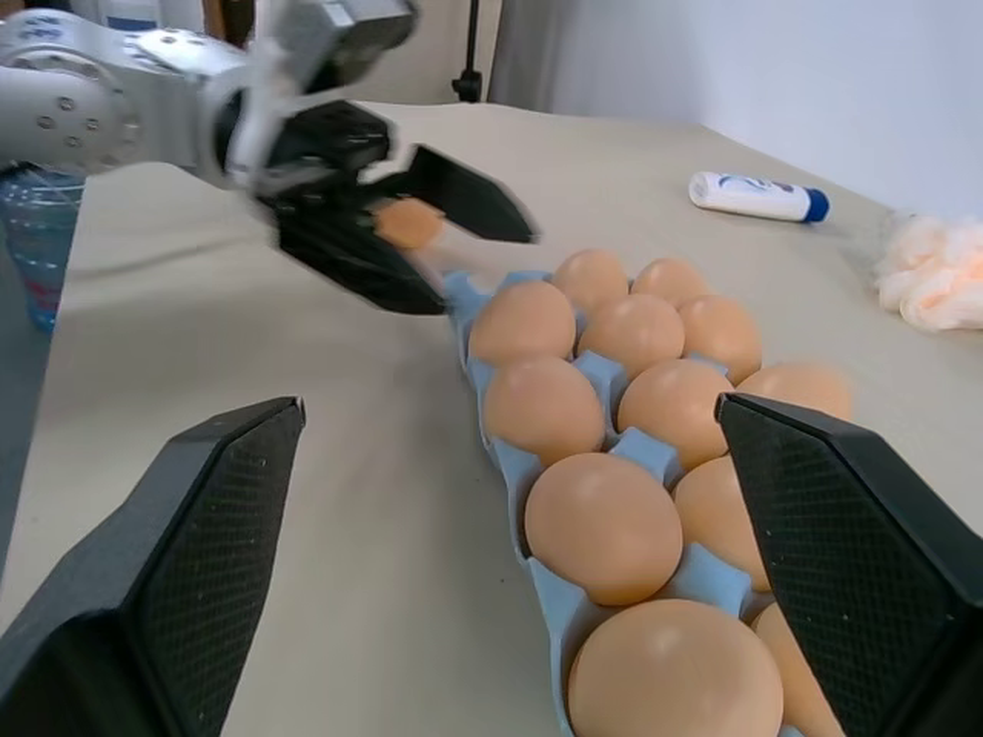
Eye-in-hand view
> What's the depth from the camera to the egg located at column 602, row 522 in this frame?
0.170 m
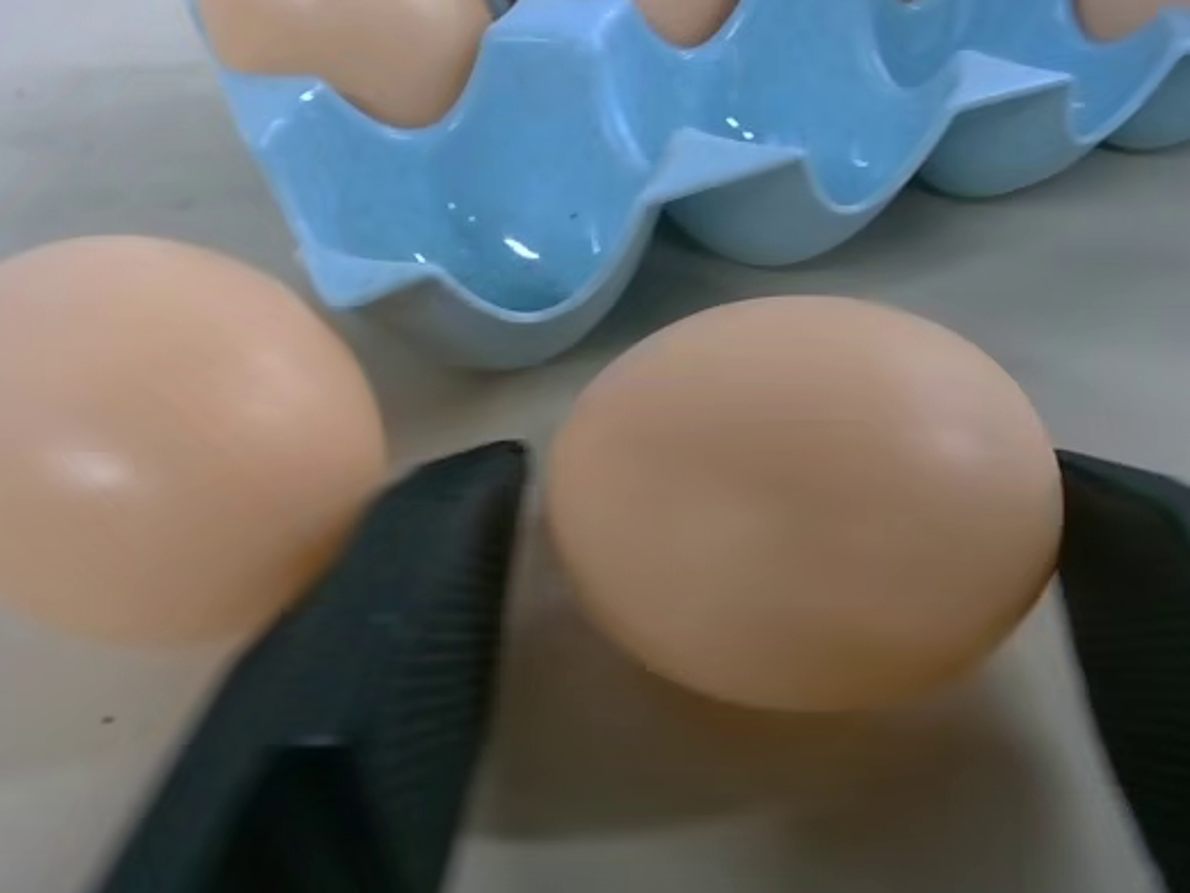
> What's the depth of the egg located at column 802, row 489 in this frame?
0.080 m
